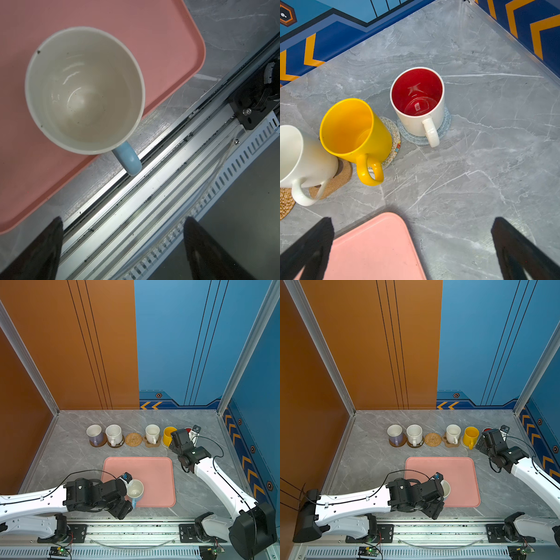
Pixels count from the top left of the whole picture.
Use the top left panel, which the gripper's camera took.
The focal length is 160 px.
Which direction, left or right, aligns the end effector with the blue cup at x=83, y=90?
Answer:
left
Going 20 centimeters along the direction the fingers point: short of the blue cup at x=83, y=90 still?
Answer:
no
